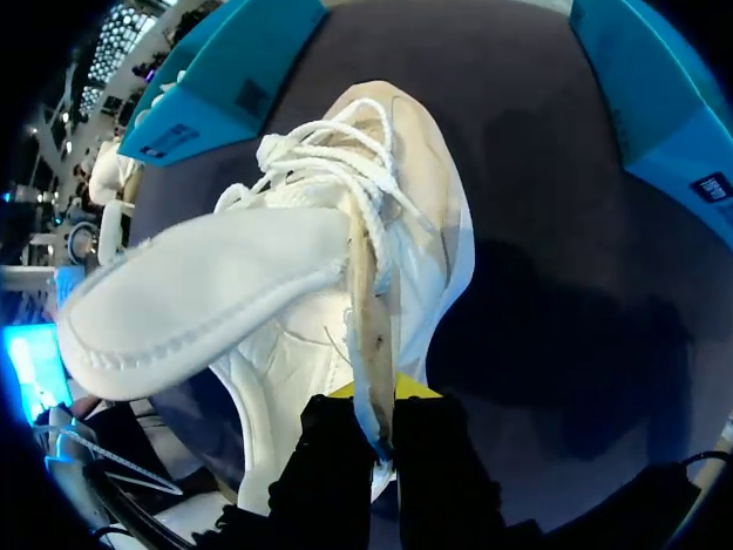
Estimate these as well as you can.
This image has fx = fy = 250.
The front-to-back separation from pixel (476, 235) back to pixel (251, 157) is 8.6 cm.
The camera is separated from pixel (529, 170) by 16.0 cm.
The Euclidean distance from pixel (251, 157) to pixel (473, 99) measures 26.1 cm.
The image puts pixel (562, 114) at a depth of 14.2 cm.
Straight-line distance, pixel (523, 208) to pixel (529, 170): 3.6 cm.
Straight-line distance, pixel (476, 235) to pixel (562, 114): 16.6 cm.
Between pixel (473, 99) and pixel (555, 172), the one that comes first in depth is pixel (555, 172).
